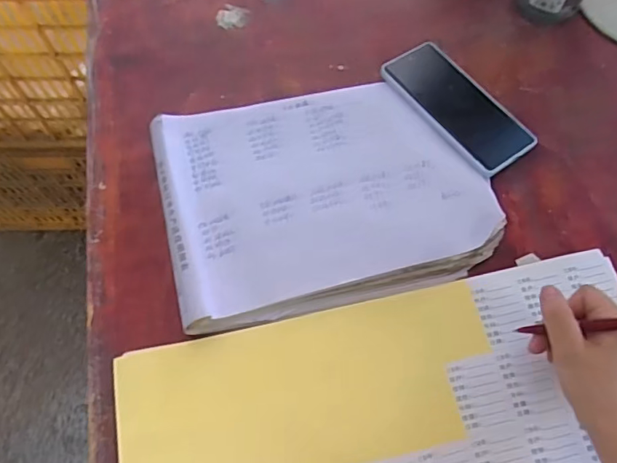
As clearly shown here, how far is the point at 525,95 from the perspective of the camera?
0.561 meters

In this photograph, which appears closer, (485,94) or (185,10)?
(485,94)

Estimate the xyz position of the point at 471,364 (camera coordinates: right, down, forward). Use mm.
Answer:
(137, 112, 436)

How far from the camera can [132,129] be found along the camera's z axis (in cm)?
53.4

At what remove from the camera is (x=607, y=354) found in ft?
1.194

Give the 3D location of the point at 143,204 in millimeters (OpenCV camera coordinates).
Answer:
(-161, -27, 505)

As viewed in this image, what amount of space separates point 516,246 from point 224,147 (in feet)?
0.969

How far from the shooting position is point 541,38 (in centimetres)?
58.9

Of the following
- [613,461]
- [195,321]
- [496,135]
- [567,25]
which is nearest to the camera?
[613,461]

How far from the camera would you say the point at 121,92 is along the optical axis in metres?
0.552

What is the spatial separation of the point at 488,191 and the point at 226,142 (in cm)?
25.7

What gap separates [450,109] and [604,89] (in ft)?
0.594

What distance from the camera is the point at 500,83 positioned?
566 mm

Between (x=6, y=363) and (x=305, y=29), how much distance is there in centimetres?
109.1

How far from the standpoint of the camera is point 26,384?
120.2 centimetres

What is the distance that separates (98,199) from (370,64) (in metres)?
0.321

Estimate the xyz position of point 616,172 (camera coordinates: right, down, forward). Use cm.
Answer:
(31.5, -6.0, 52.7)

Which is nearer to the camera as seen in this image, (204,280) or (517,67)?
(204,280)

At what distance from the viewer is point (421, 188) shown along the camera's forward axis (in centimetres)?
48.9

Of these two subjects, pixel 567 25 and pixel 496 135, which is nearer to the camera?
pixel 496 135

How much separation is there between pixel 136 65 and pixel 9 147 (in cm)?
61.1

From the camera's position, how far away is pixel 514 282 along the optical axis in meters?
0.467

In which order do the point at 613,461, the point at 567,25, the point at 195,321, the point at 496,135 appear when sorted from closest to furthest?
1. the point at 613,461
2. the point at 195,321
3. the point at 496,135
4. the point at 567,25
